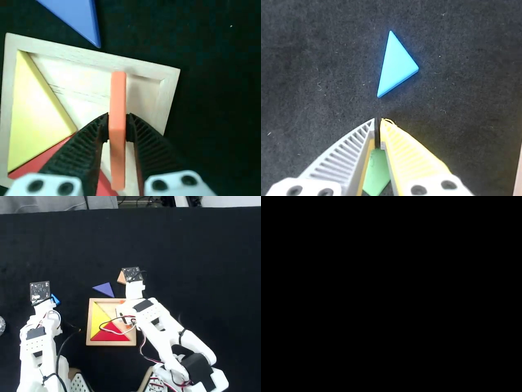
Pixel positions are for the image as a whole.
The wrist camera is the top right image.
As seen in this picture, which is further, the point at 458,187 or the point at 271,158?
the point at 271,158

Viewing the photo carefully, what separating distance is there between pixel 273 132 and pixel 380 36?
10.5 centimetres

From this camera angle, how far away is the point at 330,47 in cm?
13.9

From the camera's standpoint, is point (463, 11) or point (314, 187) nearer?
point (314, 187)

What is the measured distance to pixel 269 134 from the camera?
13.8 cm

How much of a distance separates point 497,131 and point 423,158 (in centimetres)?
6.6

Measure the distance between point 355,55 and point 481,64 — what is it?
0.089 metres

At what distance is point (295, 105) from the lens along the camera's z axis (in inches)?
5.42

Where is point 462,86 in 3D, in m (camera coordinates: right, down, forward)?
(0.048, -0.008, 0.131)

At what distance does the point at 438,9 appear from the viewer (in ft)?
0.444

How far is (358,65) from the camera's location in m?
0.137

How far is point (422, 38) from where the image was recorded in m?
0.135

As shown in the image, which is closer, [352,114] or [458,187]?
[458,187]

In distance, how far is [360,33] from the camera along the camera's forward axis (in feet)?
0.453

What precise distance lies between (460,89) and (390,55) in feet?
0.175

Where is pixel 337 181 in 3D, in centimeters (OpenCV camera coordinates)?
(-2.3, 3.5, 7.9)

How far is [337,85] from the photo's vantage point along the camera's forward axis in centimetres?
13.6
